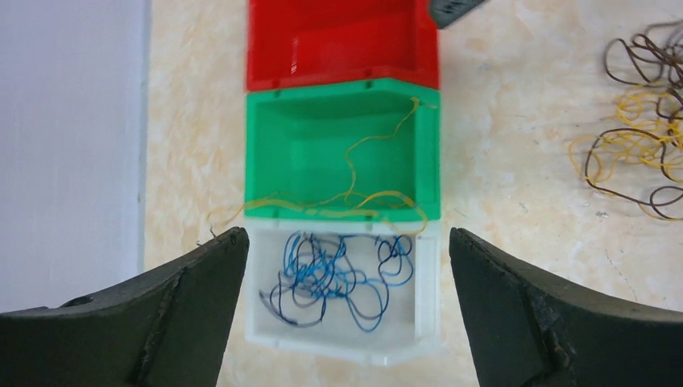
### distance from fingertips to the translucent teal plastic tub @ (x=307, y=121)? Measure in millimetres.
around 271mm

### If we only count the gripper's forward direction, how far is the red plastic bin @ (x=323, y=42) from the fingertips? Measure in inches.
around 12.0in

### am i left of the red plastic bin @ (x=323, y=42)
no

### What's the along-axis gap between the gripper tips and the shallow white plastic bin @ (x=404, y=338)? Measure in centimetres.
around 2.3cm

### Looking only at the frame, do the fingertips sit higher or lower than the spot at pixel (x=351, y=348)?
higher

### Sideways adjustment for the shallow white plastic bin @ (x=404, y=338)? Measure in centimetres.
right by 5.3cm

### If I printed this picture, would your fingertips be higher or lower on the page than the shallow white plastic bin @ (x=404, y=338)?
higher

